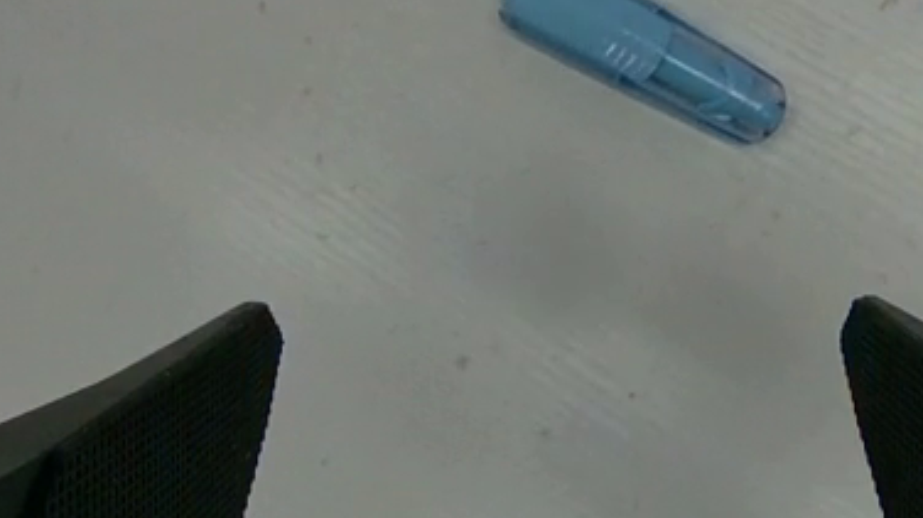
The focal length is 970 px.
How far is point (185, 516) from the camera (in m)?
0.112
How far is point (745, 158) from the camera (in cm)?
27.3
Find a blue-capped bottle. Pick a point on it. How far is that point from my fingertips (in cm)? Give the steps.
Where the fingertips would meet: pixel (560, 298), depth ≈ 14.9 cm
Blue-capped bottle: pixel (563, 6), depth ≈ 26.5 cm
Forward = object depth − fingertip depth = 26.5 − 14.9 = 11.6 cm
Right of the fingertips ≈ 0.0 cm
Down from the fingertips ≈ -6.6 cm
Total distance = √(forward² + right² + down²) = √(11.6² + 0.0² + (-6.6)²) = 13.3 cm
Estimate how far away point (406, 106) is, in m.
0.286
